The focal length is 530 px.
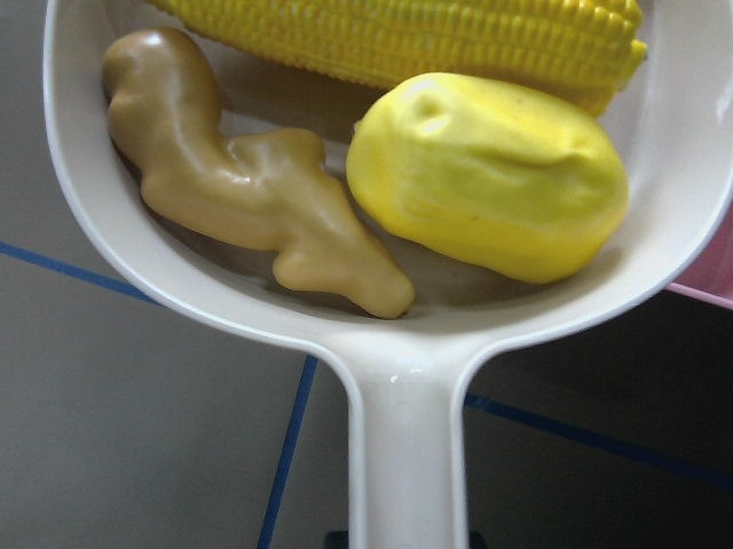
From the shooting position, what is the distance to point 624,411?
1.195ft

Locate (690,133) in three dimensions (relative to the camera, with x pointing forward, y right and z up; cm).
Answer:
(18.1, 11.0, 4.9)

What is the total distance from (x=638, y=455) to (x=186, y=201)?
343mm

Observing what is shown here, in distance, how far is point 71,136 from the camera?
16.0 centimetres

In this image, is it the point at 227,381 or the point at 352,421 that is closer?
the point at 352,421

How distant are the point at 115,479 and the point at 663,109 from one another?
1.473 ft

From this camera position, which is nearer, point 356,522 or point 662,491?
point 356,522

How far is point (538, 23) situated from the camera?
6.00 inches

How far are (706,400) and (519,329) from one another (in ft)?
0.911

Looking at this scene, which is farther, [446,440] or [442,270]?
[442,270]

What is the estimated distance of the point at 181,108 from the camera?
0.559ft

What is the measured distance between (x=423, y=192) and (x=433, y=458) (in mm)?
72

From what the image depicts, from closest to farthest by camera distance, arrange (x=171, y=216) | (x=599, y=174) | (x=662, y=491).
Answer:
(x=599, y=174), (x=171, y=216), (x=662, y=491)

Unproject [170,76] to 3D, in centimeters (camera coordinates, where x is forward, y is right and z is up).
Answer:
(17.1, -6.3, 6.5)

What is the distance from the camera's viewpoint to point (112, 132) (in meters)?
0.172

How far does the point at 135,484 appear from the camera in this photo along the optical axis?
0.423 metres

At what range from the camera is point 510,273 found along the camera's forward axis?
17.7 centimetres

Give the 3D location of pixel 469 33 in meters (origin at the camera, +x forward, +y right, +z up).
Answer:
(0.157, 0.030, 0.072)

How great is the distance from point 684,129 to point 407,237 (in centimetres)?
10.5

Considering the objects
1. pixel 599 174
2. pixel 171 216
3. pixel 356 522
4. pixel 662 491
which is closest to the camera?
pixel 356 522

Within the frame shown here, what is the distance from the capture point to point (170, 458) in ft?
1.367

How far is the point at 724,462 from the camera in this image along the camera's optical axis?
35.1cm

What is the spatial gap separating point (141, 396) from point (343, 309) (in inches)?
12.03
